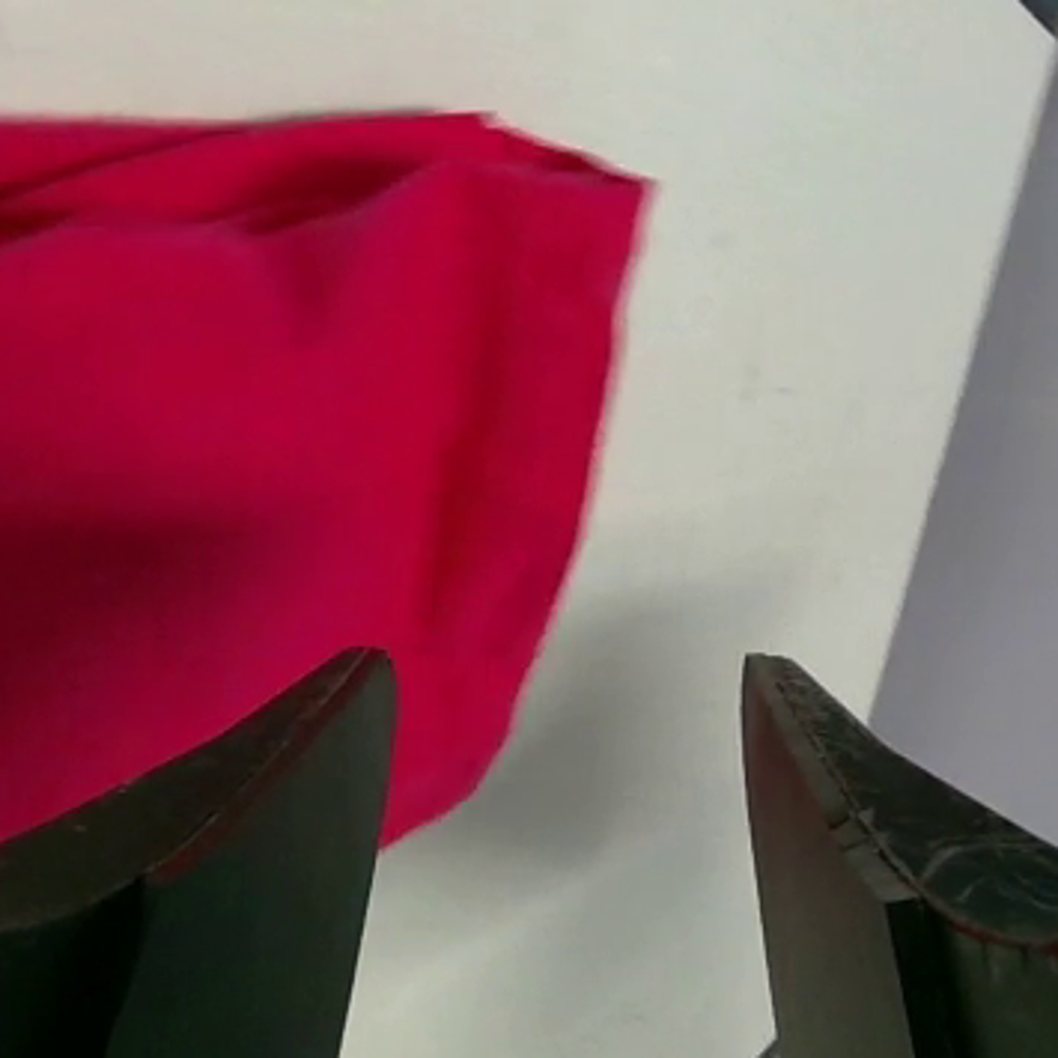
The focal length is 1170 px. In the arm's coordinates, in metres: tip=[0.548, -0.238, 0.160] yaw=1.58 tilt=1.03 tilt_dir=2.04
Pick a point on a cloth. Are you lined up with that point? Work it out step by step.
Cloth: pixel (81, 427)
Where the gripper would land if lowered vertically: (60, 482)
Error right in the image: about 0.006 m
Error up in the image: about 0.009 m
Image right, in the arm's axes = (cos(yaw), sin(yaw)) = (cos(1.58), sin(1.58)) = (-0.009, 1.000)
Image up, in the arm's axes = (-sin(yaw), cos(yaw)) = (-1.000, -0.009)
Move = error right * image right + error up * image up = 0.006 * (-0.009, 1.000) + 0.009 * (-1.000, -0.009) = (-0.009, 0.006) m
New position = tip + move = (0.548, -0.238) + (-0.009, 0.006) = (0.539, -0.232) m
Distance to move = sqrt((-0.009)^2 + 0.006^2) = 0.011 m
Lined up (within 0.02 m)? 0.011 < 0.02, so yes
